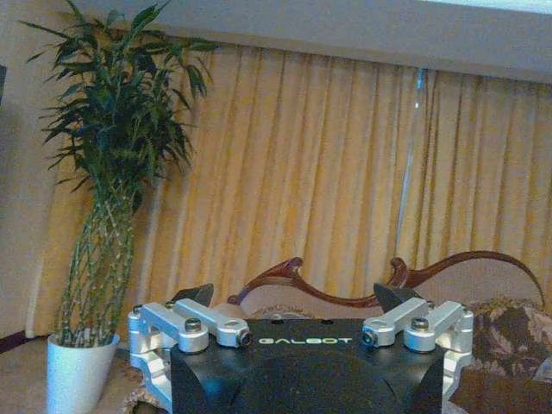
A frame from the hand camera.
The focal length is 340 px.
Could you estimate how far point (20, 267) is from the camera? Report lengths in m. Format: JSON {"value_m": 2.25}
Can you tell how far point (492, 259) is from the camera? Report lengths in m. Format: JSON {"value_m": 1.84}
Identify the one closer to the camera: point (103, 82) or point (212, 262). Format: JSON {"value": "point (103, 82)"}
